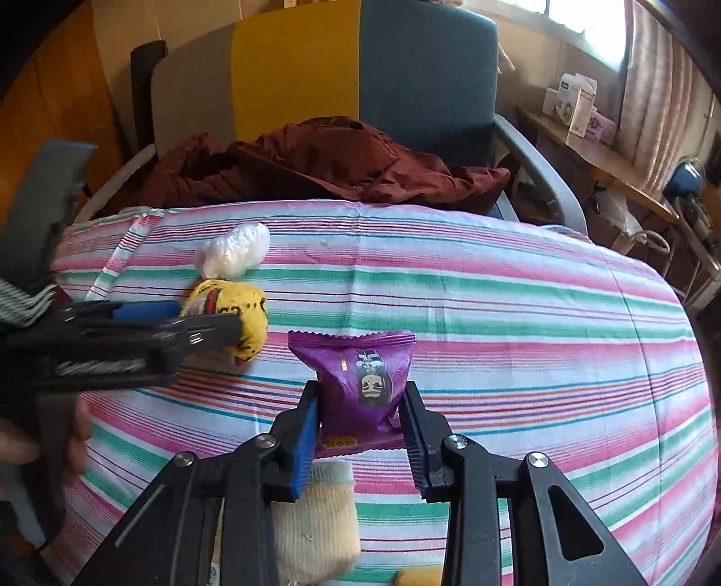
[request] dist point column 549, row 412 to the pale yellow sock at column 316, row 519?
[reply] 17.9 cm
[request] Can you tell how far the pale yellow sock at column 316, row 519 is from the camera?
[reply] 10.6 cm
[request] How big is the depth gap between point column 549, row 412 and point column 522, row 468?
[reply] 10.2 cm
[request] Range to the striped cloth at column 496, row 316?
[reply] 21.4 cm
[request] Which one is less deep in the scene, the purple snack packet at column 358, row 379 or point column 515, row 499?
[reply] Point column 515, row 499
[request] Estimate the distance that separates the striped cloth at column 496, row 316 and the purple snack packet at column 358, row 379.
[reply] 16.1 cm
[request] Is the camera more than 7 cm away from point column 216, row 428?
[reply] Yes
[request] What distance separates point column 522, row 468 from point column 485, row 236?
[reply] 25.6 cm
